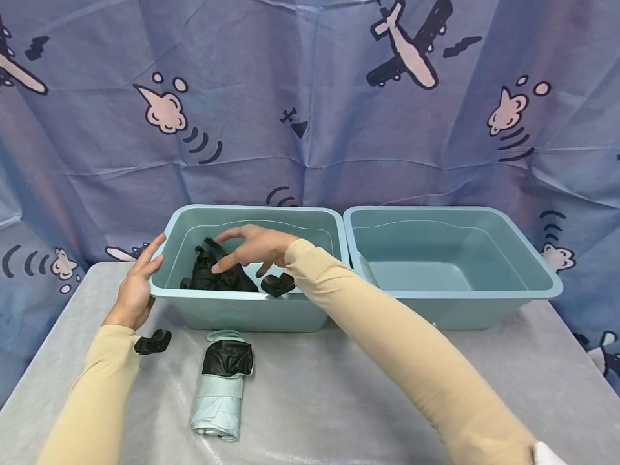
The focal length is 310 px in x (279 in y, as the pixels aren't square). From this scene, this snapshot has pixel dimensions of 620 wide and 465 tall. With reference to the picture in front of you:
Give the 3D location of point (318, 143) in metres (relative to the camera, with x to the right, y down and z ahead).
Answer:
(0.014, -0.167, 0.530)

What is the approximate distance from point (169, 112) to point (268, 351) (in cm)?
49.4

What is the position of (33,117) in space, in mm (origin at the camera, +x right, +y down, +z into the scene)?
(-452, -208, 477)

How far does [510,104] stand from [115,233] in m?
0.813

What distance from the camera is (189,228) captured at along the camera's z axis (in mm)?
607

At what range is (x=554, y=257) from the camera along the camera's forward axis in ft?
2.189

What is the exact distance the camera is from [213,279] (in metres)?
0.599

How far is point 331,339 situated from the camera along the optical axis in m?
0.576

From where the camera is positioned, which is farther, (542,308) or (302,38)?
(542,308)

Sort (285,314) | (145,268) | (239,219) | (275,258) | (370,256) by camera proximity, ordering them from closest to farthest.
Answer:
(275,258) → (145,268) → (285,314) → (239,219) → (370,256)

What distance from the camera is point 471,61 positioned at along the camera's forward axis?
465mm

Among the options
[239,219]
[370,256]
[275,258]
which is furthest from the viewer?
[370,256]

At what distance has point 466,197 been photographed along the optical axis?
65.4 centimetres

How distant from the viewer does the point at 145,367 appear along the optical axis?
52.5cm

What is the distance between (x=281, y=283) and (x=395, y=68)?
0.402 meters

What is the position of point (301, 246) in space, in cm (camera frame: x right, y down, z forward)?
(-1.1, 1.9, 38.2)

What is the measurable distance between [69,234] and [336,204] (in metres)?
0.583

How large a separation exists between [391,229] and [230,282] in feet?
1.287

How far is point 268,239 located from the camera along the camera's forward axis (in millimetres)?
405

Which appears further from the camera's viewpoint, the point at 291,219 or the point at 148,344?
the point at 291,219

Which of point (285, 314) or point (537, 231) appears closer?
point (285, 314)

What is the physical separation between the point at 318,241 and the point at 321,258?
10.75 inches

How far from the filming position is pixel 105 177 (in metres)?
0.563
